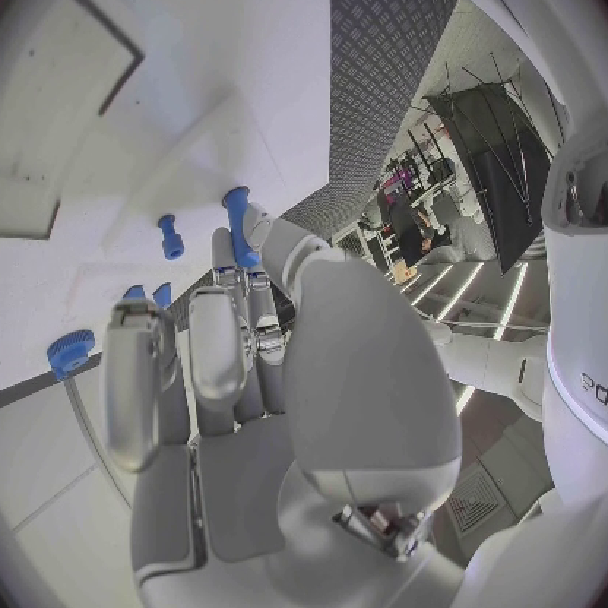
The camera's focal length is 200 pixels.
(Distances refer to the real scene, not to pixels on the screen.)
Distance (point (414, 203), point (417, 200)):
0.05 m
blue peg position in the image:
(236, 225)
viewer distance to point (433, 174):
2.07 m
